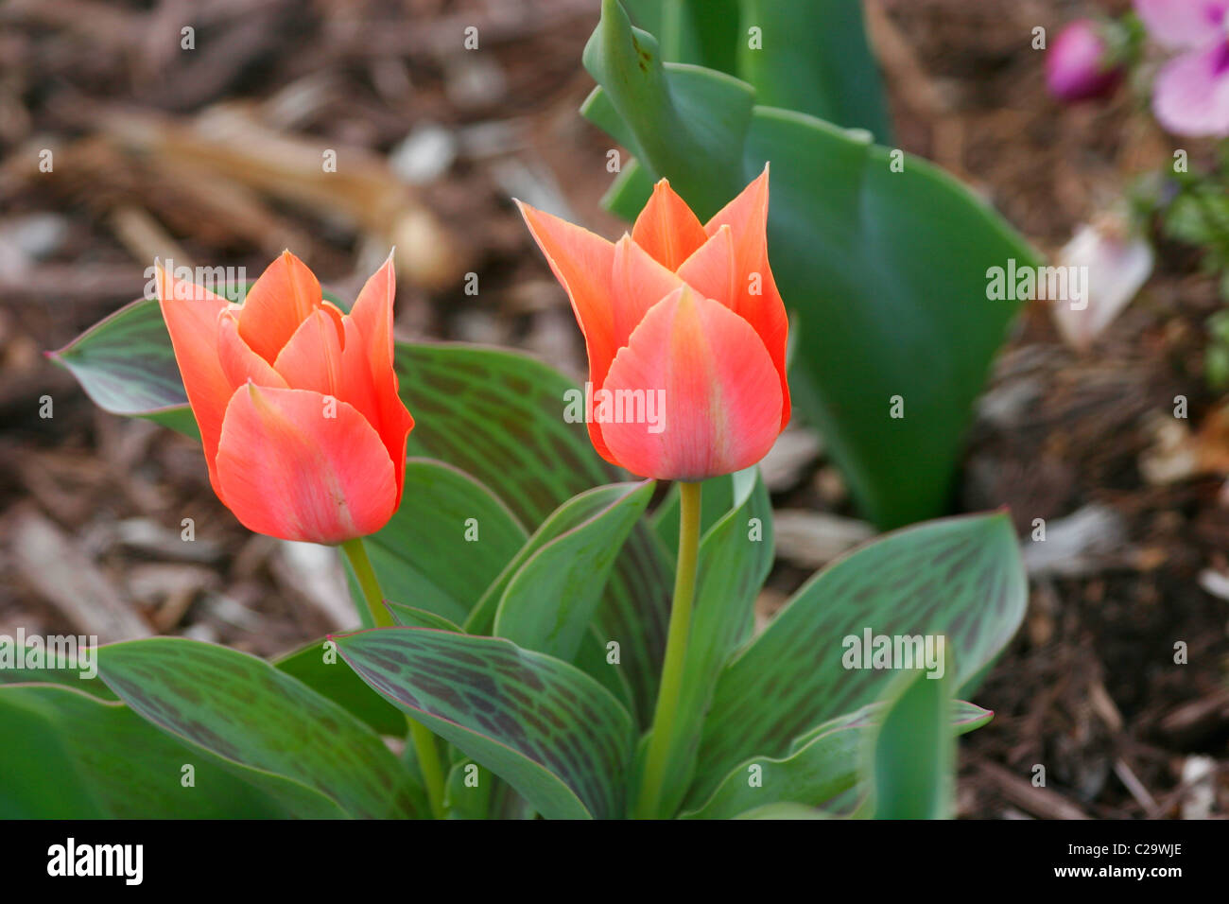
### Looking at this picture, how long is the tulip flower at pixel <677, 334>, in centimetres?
6 cm.

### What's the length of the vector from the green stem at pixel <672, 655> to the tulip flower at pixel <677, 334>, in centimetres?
9 cm.

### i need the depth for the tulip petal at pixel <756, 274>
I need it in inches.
14 in.

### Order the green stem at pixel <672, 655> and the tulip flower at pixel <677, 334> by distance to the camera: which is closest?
The tulip flower.

